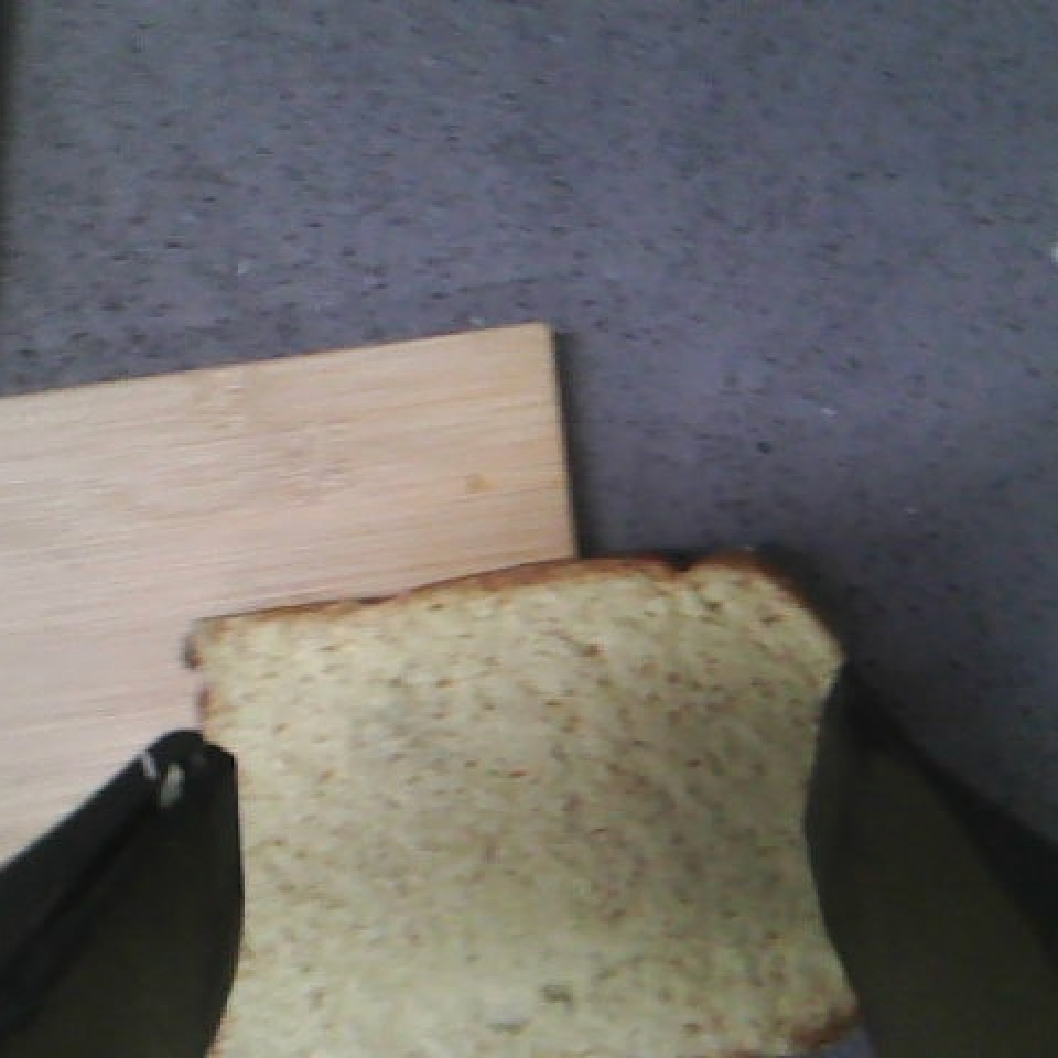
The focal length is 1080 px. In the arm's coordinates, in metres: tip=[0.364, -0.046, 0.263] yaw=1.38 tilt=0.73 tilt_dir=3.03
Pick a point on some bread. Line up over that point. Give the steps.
Bread: at (514, 805)
Spot straight below the gripper: (567, 860)
Error right in the image ≈ -0.011 m
Error up in the image ≈ 0.012 m
Image right, in the arm's axes = (cos(yaw), sin(yaw)) = (cos(1.38), sin(1.38)) = (0.190, 0.982)
Image up, in the arm's axes = (-sin(yaw), cos(yaw)) = (-0.982, 0.190)
Move = error right * image right + error up * image up = -0.011 * (0.190, 0.982) + 0.012 * (-0.982, 0.190) = (-0.014, -0.009) m
Target = tip + move = (0.364, -0.046) + (-0.014, -0.009) = (0.350, -0.055) m
Distance to move = sqrt((-0.014)^2 + (-0.009)^2) = 0.017 m
Lined up to begin with (within 0.02 m)? 0.017 < 0.02, so yes
